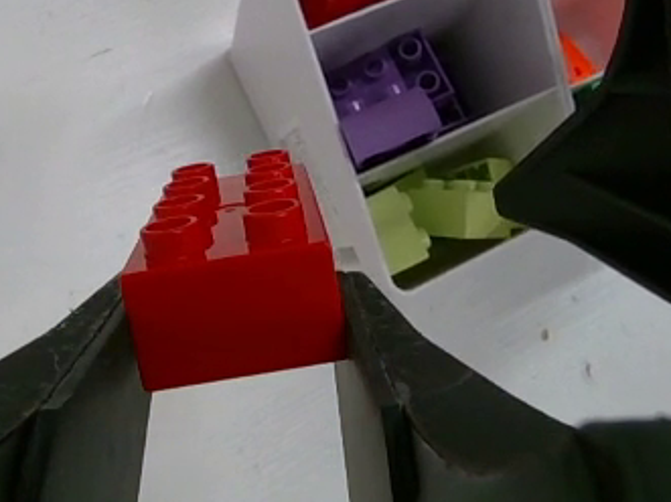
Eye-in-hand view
<question>What is the depth value of the surface at (284, 454) in m?</question>
<answer>0.357</answer>
<question>What depth does the camera see the surface at (27, 312) at in m?</question>
<answer>0.338</answer>
<question>what depth is the surface at (296, 193) at
Give it in m.</question>
<answer>0.146</answer>
<question>Is the surface at (570, 302) at a shallower depth than the surface at (649, 162)? Write 1 for yes and 0 for no.</question>
<answer>0</answer>
<question>How far does the surface at (128, 399) lie from the point of view of this shot in m?</question>
<answer>0.121</answer>
<question>Need depth of the surface at (323, 270) from the camera. Give it in m.</question>
<answer>0.125</answer>
<question>What distance separates the surface at (296, 193) from the surface at (570, 302) in m?</question>
<answer>0.285</answer>
